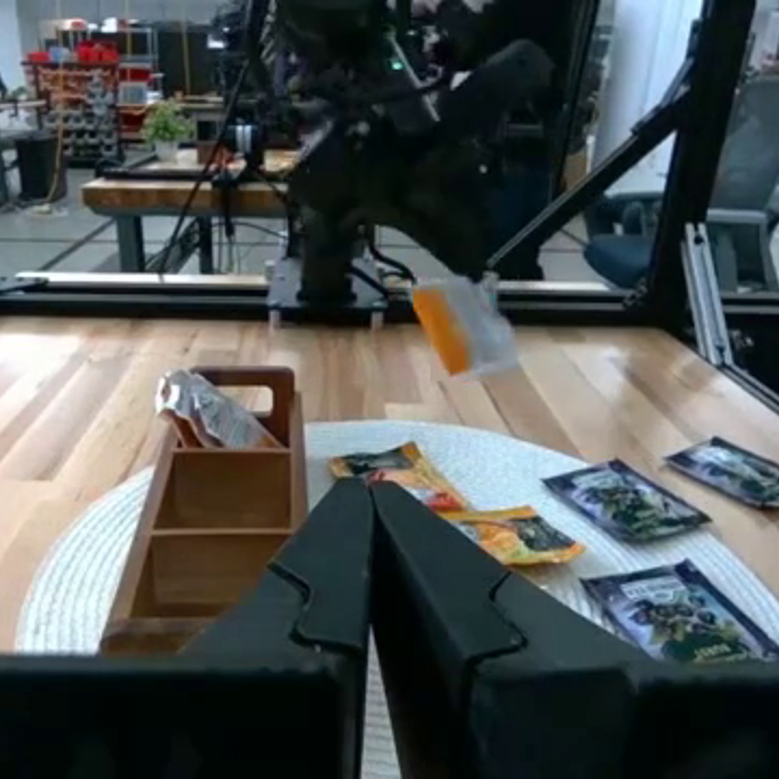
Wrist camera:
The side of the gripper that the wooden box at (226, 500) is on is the left.
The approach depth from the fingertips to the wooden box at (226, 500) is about 10 inches.
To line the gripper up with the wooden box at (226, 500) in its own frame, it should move 2 inches to the left and 5 inches down.
